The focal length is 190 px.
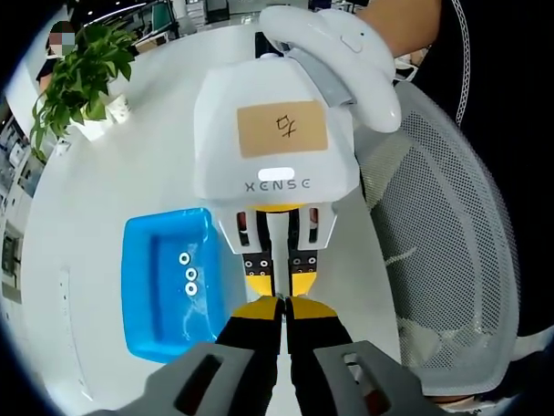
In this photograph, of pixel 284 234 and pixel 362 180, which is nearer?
pixel 284 234

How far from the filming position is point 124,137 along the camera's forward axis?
0.337 meters

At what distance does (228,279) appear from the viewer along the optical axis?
21.3 cm

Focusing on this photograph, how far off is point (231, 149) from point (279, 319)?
8.5 cm

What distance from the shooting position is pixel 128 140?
330mm

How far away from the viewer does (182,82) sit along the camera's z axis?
0.436 meters

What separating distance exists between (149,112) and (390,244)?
0.595 metres

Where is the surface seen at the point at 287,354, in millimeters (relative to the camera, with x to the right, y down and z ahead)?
(11, 166, 172)

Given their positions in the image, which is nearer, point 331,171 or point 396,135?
point 331,171

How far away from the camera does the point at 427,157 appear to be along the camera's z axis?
7.86 inches

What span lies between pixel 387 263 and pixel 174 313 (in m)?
0.303

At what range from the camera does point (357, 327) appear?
184 millimetres

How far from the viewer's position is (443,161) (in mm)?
178

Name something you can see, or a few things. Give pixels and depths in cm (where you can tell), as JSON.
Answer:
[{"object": "container", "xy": [152, 302], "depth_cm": 18.9}, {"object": "white mesh chair", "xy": [443, 265]}]

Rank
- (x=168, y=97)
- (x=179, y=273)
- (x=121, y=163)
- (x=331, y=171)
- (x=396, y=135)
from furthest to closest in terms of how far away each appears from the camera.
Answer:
(x=168, y=97)
(x=121, y=163)
(x=396, y=135)
(x=179, y=273)
(x=331, y=171)

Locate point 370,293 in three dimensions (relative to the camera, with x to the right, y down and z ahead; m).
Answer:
(0.115, 0.106, 0.202)

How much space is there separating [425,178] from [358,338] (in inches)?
9.03

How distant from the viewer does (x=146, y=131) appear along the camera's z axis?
13.25 inches
